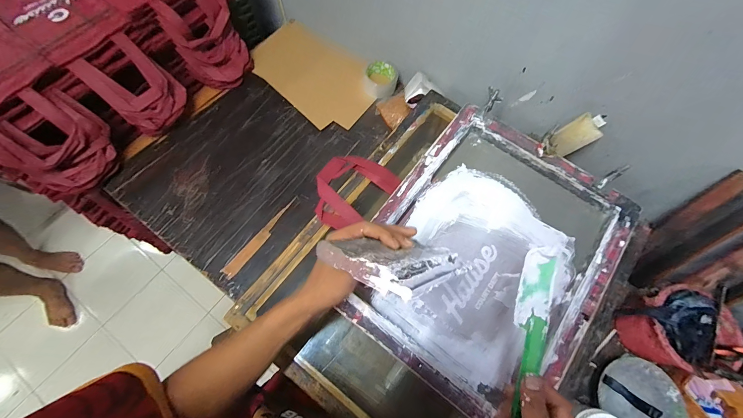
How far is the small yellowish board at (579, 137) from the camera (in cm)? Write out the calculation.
Opposite edges: (546, 151), (602, 119)
Actual span ≈ 13.3 cm
Span in the image = √((602 - 546)² + (151 - 119)²) = 64 px
Focal length ≈ 320 px
Depth = focal length · actual span / span in the image = 320 · 13.3 / 64 = 66.5 cm
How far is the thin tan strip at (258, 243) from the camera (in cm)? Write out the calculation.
Opposite edges: (297, 197), (223, 273)
Actual span ≈ 23.7 cm
Span in the image = √((297 - 223)² + (273 - 197)²) = 106 px
Depth = focal length · actual span / span in the image = 320 · 23.7 / 106 = 71.5 cm
